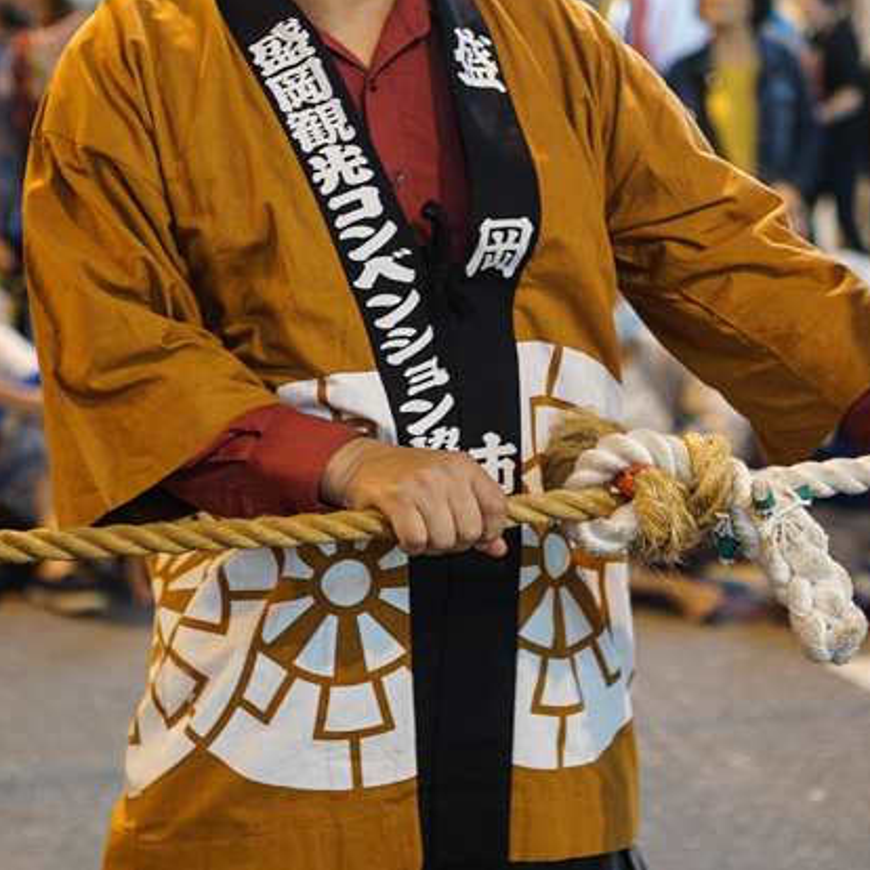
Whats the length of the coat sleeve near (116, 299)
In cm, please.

48 cm

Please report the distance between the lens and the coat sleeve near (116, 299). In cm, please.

223 cm

